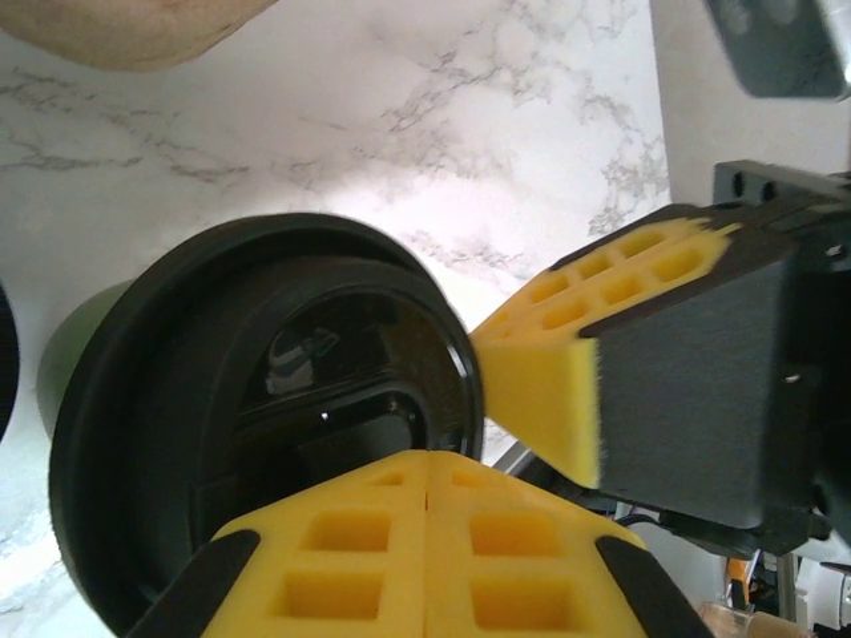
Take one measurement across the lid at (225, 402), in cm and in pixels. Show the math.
True span ≈ 7.2 cm
Edges: (48, 492), (440, 294)
Span in the image = √((440 − 48)² + (492 − 294)²) = 439 px
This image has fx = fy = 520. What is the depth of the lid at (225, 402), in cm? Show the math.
Distance = focal length × true span / span in the image = 520 × 7.2 / 439 = 8.5 cm
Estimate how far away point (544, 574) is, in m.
0.057
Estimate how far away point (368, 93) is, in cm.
24.6
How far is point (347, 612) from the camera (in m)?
0.059
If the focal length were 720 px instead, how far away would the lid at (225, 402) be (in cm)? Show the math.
Distance = focal length × true span / span in the image = 720 × 7.2 / 439 = 11.8 cm
